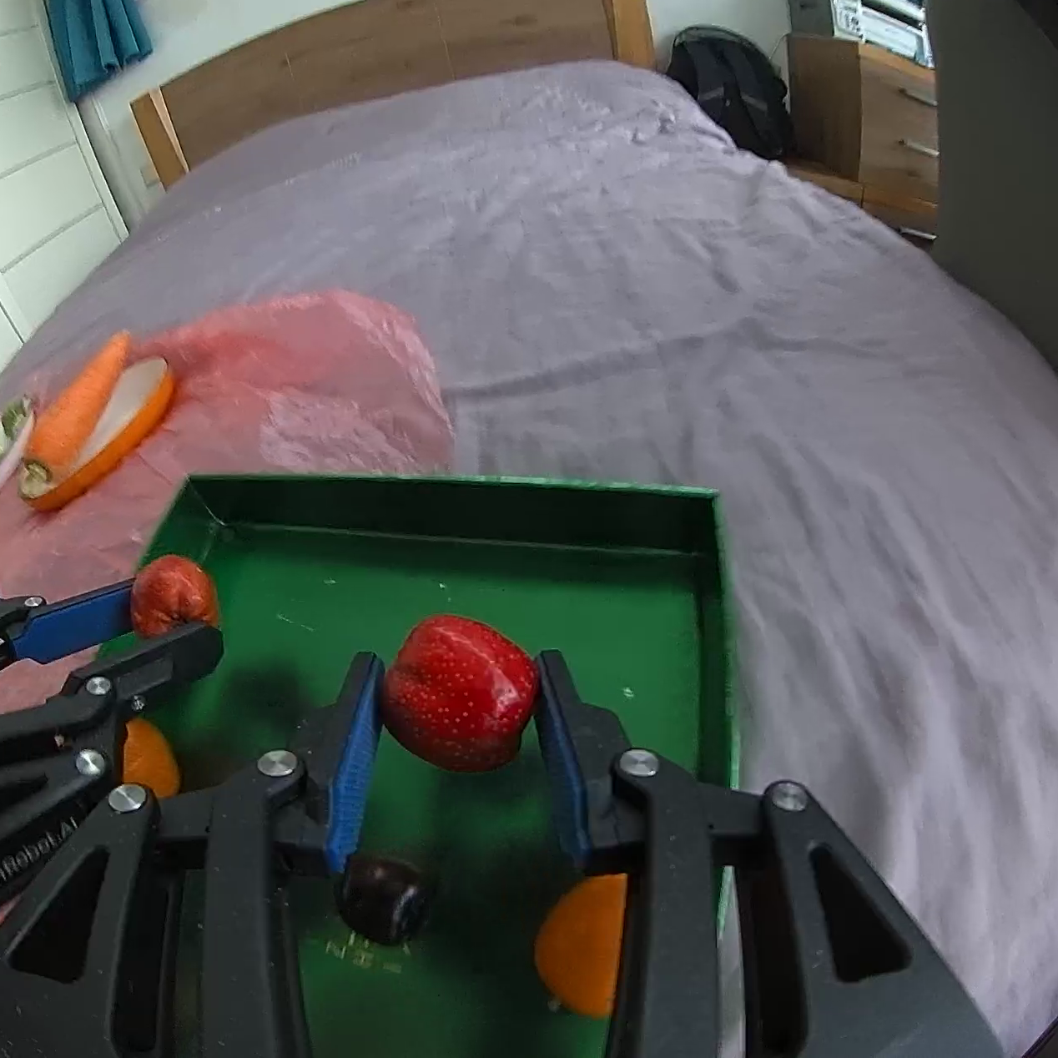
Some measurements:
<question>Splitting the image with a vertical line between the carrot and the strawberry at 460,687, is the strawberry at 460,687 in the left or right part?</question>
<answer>right</answer>
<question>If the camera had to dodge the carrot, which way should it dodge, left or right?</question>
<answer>right</answer>
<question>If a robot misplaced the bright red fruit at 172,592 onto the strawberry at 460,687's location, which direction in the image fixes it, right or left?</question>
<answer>left</answer>
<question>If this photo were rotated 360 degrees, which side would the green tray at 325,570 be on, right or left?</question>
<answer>left</answer>
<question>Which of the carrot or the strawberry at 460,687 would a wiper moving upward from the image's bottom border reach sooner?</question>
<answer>the strawberry</answer>
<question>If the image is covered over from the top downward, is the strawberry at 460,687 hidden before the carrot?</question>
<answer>no</answer>
